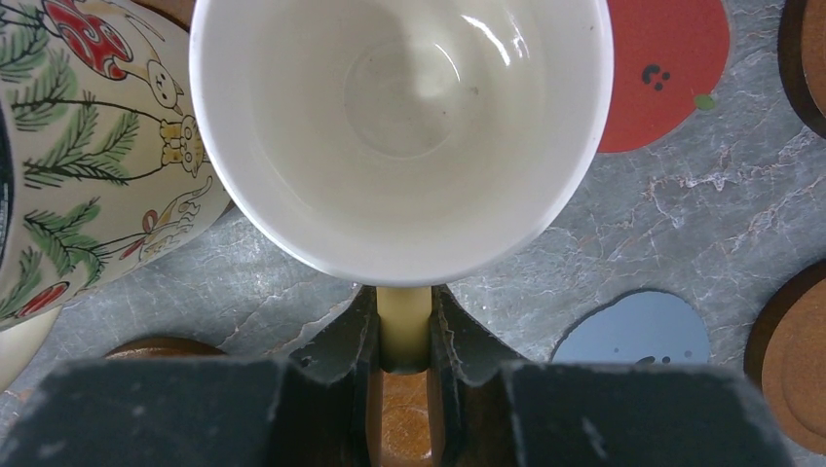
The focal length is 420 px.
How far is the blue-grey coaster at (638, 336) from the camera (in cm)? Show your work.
Actual size: about 6.6 cm
Opposite edges: (576, 326), (705, 326)
Size in the image = 705 - 576 = 129 px
Distance from the camera = focal length * actual size / size in the image = 420 * 6.6 / 129 = 21.5 cm
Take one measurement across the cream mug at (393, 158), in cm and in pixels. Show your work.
Actual size: about 7.2 cm
Opposite edges: (210, 158), (592, 158)
Size in the image = 592 - 210 = 382 px
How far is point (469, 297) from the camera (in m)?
0.205
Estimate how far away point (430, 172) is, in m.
0.111
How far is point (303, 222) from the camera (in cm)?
8.8
